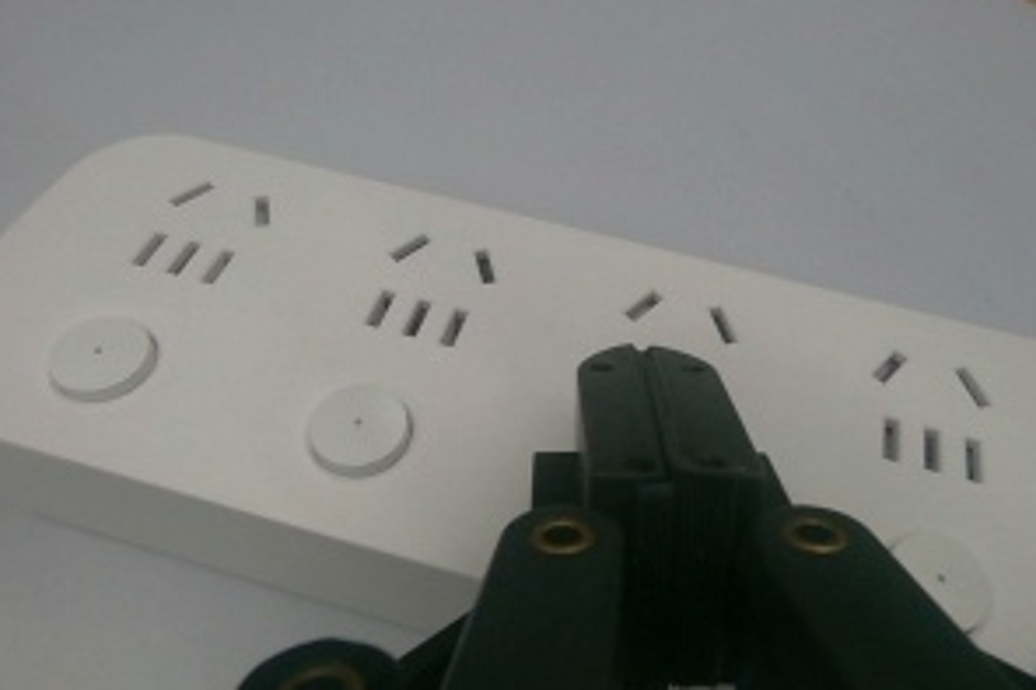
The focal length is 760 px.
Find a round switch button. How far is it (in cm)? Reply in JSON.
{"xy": [106, 352], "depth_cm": 11.5}
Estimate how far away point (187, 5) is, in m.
0.226
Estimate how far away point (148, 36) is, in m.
0.216
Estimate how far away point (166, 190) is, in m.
0.138
